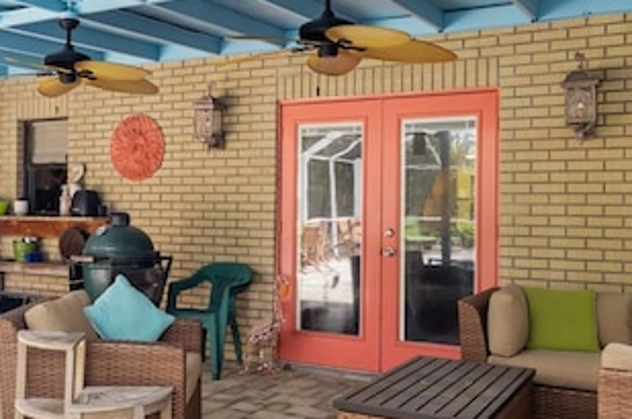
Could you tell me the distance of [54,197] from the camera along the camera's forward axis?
8.10 meters

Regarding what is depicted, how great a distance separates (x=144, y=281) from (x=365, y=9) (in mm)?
2713

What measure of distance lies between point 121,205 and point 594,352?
443cm

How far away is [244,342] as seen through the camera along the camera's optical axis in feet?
23.0

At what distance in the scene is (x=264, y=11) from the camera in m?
5.97

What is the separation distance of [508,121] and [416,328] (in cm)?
176

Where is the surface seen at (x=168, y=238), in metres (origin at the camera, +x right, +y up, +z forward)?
(-1.41, -0.27, 7.34)

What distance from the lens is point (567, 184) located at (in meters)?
5.98

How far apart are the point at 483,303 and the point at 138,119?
12.5 ft

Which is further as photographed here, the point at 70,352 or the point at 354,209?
the point at 354,209

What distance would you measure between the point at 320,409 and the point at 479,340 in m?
1.21

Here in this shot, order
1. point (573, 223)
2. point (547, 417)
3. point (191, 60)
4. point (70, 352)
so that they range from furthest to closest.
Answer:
1. point (191, 60)
2. point (573, 223)
3. point (547, 417)
4. point (70, 352)

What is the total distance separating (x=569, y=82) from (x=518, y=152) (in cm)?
62

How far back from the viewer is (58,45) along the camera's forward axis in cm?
681

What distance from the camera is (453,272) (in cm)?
639

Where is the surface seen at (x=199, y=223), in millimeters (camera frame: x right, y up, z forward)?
(-1092, -134, 7210)

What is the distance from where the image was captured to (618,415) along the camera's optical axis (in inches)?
126

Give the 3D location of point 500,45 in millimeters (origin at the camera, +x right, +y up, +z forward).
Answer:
(1358, 1232, 6195)

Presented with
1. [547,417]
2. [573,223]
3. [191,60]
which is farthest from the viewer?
[191,60]

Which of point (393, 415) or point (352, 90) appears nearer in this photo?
point (393, 415)

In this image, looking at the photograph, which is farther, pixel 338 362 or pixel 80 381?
pixel 338 362

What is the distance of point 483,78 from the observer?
6222 millimetres

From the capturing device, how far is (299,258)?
6.90 m
